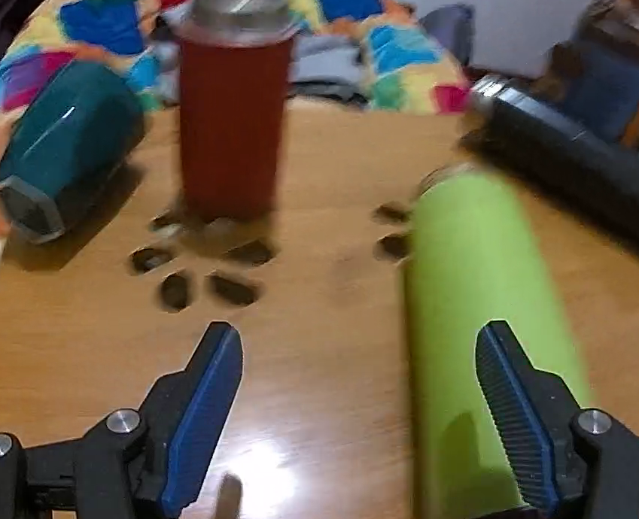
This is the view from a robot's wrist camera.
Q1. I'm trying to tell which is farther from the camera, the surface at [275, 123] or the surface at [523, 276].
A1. surface at [275, 123]

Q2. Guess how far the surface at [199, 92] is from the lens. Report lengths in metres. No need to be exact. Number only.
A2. 0.20

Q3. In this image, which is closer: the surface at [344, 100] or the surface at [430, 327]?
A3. surface at [430, 327]

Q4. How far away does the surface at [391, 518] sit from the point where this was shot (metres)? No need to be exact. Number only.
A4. 0.16

